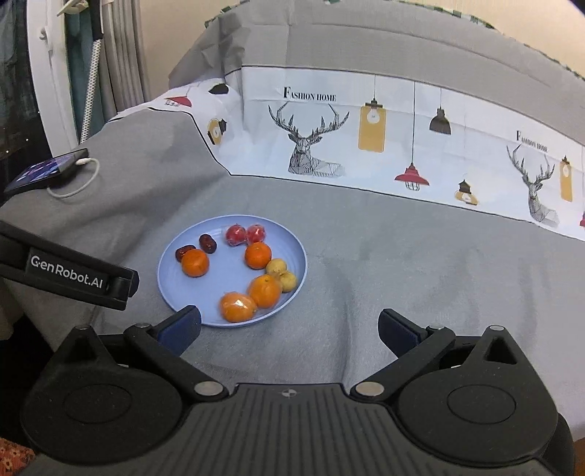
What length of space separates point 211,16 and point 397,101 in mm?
702

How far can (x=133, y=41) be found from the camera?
67.8 cm

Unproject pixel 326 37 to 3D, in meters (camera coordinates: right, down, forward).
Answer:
(0.086, -0.506, 0.521)

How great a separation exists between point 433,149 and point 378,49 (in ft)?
0.904

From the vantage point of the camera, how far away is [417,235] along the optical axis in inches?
17.14

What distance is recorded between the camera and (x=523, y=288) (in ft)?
1.092

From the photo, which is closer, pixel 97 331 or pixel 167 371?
pixel 167 371

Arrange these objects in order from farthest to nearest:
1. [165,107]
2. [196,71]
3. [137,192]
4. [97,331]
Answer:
[196,71] > [165,107] > [137,192] > [97,331]

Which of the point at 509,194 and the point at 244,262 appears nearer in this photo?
the point at 244,262

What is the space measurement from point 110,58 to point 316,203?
0.773 meters

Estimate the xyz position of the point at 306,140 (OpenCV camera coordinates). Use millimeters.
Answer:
(37, -246, 607)

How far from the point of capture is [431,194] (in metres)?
0.529

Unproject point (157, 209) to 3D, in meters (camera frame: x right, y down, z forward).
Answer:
(-0.210, -0.057, 0.390)

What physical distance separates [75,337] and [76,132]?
1040 millimetres

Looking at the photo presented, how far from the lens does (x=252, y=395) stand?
5.5 centimetres

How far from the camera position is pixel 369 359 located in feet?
0.890

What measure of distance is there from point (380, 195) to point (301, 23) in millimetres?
475

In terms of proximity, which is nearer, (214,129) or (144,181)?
(144,181)

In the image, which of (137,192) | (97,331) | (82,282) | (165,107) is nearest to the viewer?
(82,282)

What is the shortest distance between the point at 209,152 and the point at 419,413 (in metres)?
0.565

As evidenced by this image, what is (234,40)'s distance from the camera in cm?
55.1

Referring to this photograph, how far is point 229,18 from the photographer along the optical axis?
538 millimetres

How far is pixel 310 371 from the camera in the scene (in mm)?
266
